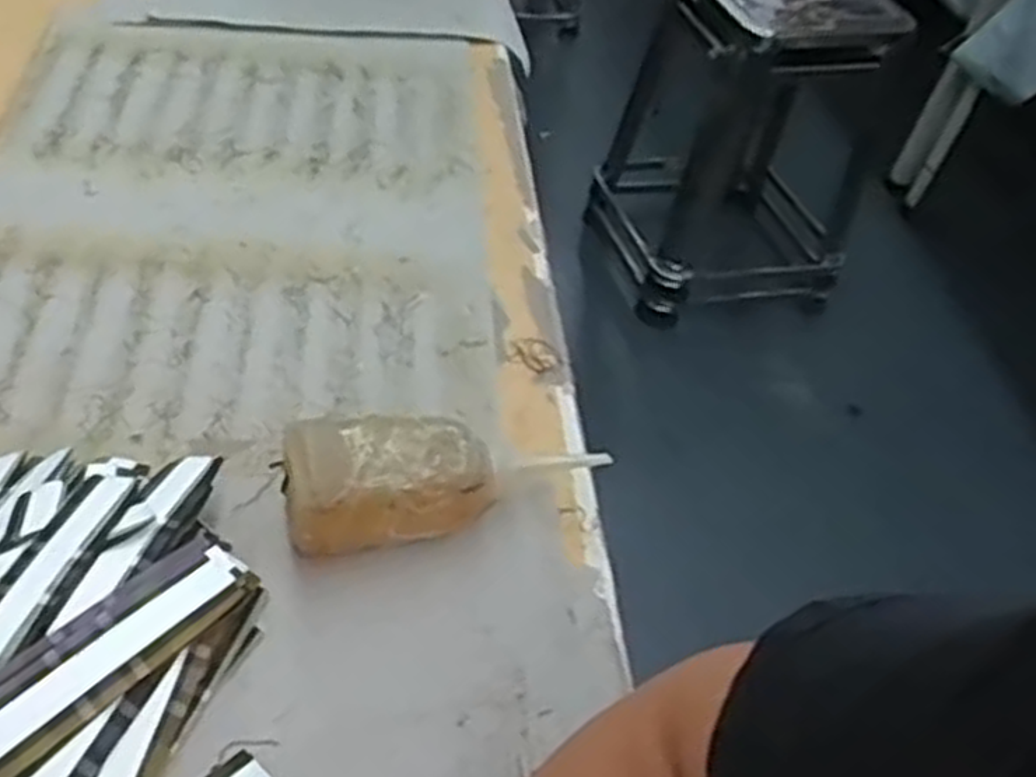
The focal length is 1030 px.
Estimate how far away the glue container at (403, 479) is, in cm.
52.6
